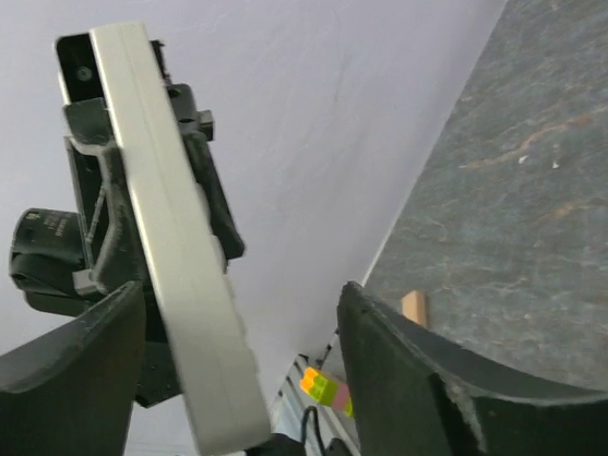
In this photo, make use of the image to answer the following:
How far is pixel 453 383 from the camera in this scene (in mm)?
75

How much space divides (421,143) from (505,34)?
188 mm

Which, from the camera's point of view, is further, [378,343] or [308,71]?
[308,71]

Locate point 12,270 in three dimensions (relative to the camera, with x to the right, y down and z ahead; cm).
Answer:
(-18.2, 2.6, 27.3)

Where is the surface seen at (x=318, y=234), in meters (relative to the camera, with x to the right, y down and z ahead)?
(0.020, 0.010, 0.775)

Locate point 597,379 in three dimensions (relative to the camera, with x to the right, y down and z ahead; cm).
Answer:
(21.5, 11.2, 37.3)

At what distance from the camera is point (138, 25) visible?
16.4 cm

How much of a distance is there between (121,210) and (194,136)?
33 millimetres

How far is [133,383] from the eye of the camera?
12.7cm

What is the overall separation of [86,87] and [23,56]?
0.47 meters

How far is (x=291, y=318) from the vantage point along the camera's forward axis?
2.598 ft

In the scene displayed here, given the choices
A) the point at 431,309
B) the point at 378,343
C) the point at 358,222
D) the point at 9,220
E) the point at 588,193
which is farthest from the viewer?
the point at 358,222

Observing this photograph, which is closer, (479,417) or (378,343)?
(479,417)

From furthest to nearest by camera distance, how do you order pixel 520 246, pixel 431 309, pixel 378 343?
pixel 431 309 > pixel 520 246 > pixel 378 343

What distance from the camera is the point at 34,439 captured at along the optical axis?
67 mm

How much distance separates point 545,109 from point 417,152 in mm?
261

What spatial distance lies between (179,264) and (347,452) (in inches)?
21.00

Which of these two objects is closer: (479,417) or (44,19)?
(479,417)

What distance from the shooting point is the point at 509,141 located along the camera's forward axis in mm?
574

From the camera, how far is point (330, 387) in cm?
61.2

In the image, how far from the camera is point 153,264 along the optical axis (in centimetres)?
12.5

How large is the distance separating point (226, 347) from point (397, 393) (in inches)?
1.74

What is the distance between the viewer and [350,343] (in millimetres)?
133
